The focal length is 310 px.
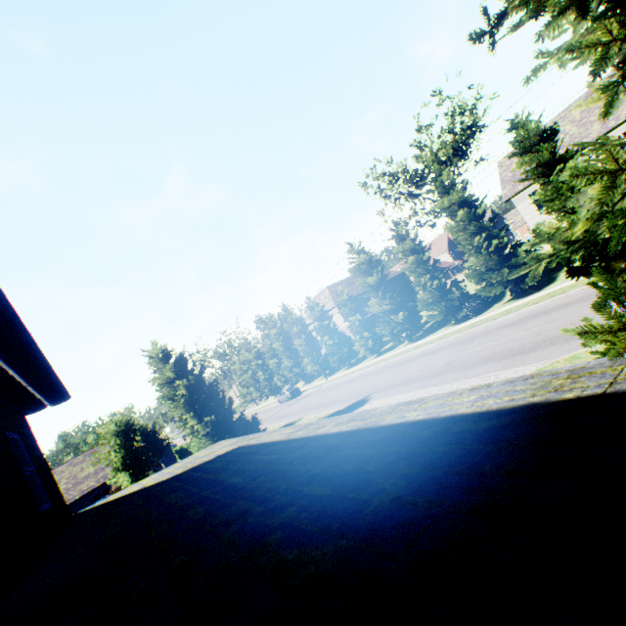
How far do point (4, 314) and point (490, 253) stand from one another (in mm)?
25987

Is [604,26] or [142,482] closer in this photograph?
[604,26]

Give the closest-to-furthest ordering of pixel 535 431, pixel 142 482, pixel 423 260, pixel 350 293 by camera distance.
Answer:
pixel 535 431 → pixel 142 482 → pixel 423 260 → pixel 350 293

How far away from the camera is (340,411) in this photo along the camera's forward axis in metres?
20.5

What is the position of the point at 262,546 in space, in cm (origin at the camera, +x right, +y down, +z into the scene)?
(-31, 143, 192)

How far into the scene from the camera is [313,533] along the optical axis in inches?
71.9

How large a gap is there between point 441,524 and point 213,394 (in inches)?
841

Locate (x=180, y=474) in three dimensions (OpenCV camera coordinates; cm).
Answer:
(-314, 383, 741)

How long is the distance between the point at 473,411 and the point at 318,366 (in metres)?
38.7

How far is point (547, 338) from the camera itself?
42.4 ft

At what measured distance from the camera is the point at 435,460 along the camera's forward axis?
221cm

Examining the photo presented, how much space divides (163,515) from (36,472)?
4738mm

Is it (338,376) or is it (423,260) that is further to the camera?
(338,376)

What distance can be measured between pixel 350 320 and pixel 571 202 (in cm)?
3242

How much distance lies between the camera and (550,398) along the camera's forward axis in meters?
2.58

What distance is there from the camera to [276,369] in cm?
5391

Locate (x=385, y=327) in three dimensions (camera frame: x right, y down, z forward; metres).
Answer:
(7.31, 1.42, 31.41)

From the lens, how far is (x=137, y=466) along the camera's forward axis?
73.0 feet

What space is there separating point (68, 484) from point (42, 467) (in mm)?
38917

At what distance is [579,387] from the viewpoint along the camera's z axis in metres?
2.56

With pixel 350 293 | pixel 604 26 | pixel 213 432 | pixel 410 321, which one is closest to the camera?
pixel 604 26

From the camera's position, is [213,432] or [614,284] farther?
[213,432]

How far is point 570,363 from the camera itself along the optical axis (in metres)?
9.77
